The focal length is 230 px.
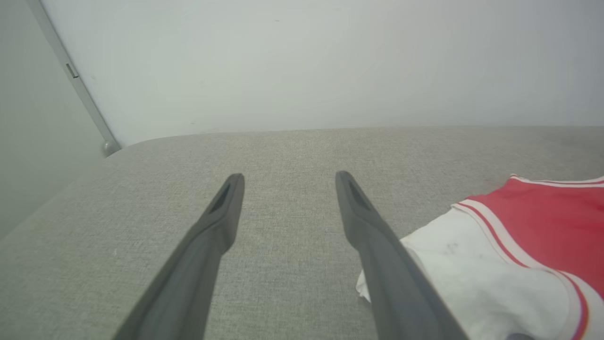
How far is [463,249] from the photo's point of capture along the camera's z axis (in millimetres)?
176

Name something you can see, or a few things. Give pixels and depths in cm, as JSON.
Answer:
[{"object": "pale wall", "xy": [302, 62], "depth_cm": 53.3}]

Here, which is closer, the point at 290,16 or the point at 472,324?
the point at 472,324

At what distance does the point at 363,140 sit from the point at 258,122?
1.162 ft

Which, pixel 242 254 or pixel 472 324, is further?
pixel 242 254

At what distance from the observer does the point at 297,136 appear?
388mm

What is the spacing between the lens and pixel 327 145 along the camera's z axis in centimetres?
34.5

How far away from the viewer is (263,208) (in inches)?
9.33

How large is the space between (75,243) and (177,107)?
1.573 feet

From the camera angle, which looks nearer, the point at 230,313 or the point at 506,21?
the point at 230,313

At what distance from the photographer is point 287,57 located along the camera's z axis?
53.1 cm

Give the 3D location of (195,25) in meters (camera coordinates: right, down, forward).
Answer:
(-0.238, -0.308, 0.509)

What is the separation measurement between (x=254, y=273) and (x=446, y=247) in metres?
0.153

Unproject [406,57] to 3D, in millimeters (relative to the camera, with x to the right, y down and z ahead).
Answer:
(234, -232, 508)

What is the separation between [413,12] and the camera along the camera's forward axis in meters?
0.460

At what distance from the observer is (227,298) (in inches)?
6.57

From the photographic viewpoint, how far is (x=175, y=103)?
62.0cm

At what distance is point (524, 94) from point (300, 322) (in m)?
0.701
